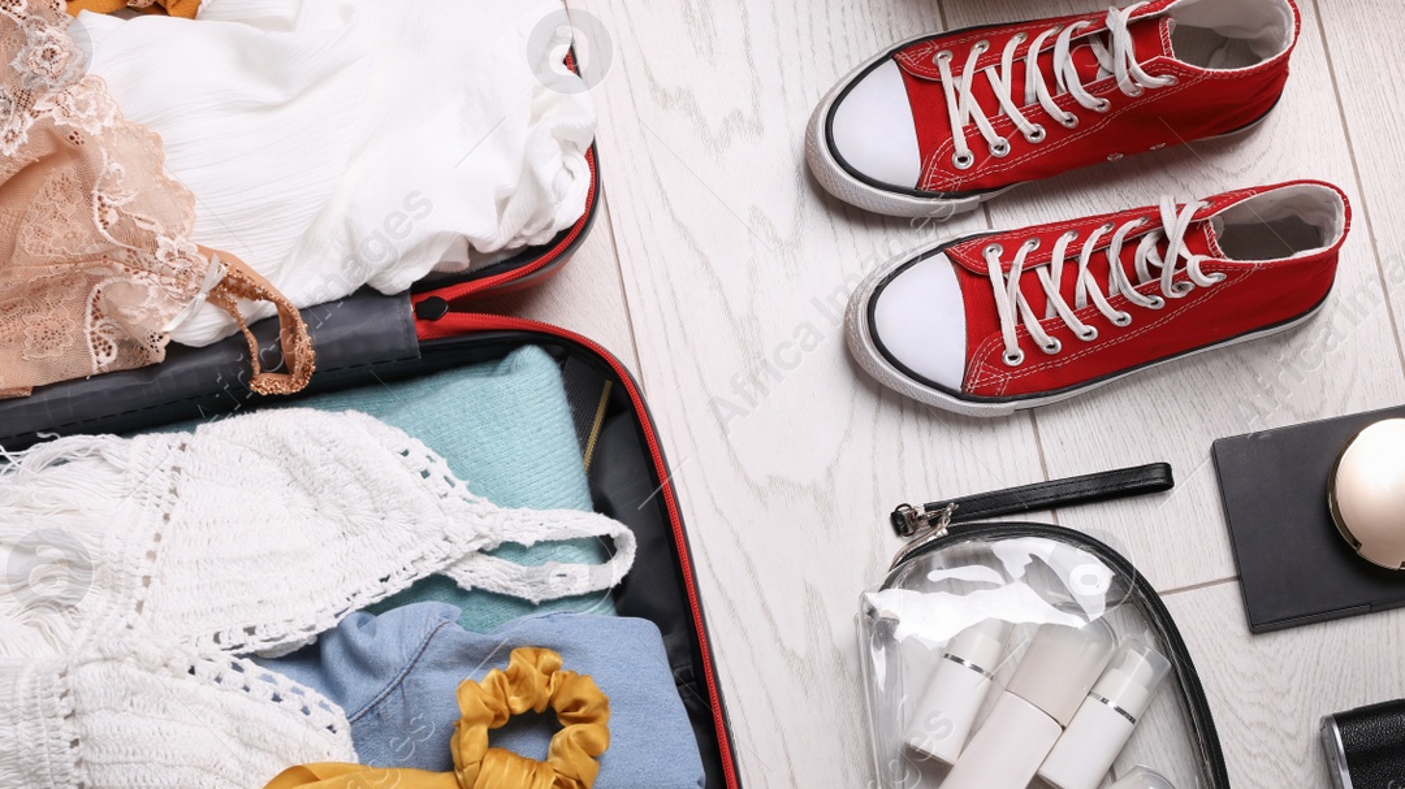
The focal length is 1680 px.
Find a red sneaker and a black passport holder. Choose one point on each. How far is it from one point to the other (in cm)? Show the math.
Red sneaker: pixel (1097, 295), depth ≈ 83.5 cm
Black passport holder: pixel (1315, 549), depth ≈ 84.6 cm
Difference in the image plane ≈ 16.9 cm
Depth difference = 84.6 - 83.5 = 1.1 cm
Straight-line distance = √(difference in the image plane² + depth difference²) = √(16.9² + 1.1²) = 16.9 cm
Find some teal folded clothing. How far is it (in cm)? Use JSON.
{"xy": [495, 464], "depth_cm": 74.6}
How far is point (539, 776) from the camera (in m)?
0.688
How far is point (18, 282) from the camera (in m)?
0.713
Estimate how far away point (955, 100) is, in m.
0.851
